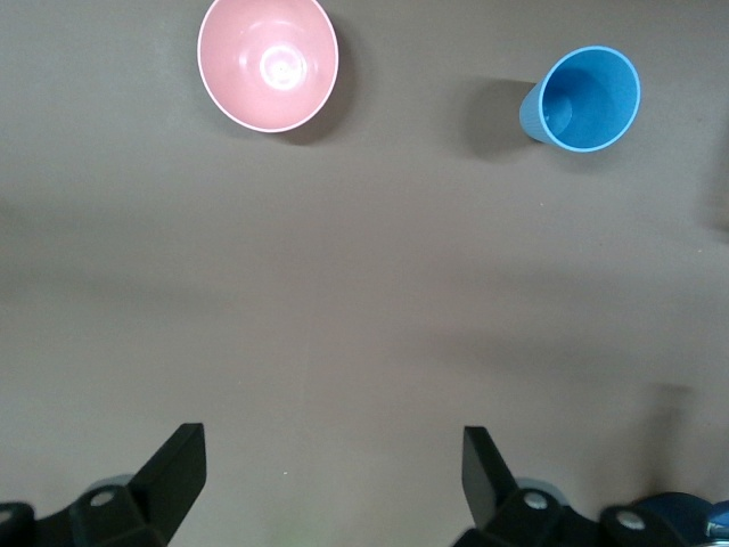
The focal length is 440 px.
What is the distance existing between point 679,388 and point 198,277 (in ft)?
1.97

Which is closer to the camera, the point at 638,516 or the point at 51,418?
the point at 638,516

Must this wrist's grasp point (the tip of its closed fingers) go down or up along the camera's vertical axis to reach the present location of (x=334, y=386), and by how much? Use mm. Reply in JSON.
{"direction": "down", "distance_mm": 81}

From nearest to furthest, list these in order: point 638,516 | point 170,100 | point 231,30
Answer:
point 638,516
point 231,30
point 170,100

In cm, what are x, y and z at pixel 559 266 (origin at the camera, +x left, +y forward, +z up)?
(-22.2, 50.6, 1.1)

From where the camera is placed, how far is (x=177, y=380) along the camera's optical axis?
22.26 inches

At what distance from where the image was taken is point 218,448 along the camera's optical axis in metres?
0.59

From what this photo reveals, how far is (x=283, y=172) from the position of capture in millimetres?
494

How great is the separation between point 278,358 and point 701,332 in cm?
50.8

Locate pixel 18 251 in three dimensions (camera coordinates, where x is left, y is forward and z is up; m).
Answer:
(0.425, 0.533, 0.029)

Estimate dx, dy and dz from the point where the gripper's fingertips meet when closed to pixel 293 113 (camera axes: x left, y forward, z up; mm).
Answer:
(65, 289, 226)

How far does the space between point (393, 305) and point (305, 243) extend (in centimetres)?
12.7

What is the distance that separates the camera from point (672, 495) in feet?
1.85

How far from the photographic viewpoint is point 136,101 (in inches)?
19.02

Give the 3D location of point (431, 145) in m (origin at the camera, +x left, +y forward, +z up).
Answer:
(-0.069, 0.480, 0.142)

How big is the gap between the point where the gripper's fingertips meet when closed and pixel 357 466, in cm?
46.5

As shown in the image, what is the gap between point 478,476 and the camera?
12.5cm

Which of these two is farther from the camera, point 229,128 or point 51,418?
point 51,418

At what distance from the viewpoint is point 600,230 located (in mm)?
494

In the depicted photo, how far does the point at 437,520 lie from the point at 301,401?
25.4cm

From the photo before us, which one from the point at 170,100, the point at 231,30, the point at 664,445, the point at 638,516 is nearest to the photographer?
the point at 638,516

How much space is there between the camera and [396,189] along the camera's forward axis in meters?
0.49

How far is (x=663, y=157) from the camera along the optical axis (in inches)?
18.55

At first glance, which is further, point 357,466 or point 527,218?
point 357,466

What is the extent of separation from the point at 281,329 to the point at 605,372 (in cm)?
39.9

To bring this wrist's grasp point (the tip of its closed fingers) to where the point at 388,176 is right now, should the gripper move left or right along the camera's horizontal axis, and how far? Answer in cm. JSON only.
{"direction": "right", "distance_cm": 3.5}

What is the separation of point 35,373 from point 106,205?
25.4 cm
